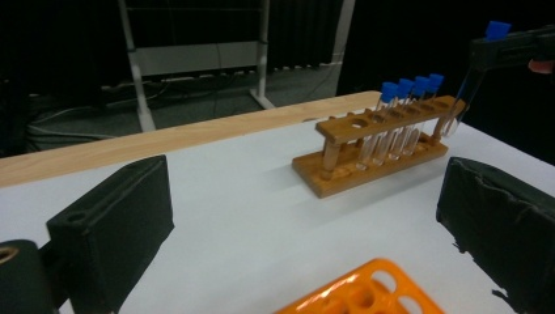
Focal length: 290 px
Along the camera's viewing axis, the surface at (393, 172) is 38.9cm out.
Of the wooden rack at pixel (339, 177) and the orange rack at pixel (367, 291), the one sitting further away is the wooden rack.
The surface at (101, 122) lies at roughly 161.4cm from the camera.
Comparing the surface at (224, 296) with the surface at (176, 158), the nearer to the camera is the surface at (224, 296).
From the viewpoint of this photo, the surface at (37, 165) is 37.5cm away.
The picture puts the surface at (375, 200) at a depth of 34.4cm.
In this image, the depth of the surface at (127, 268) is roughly 6.9cm.
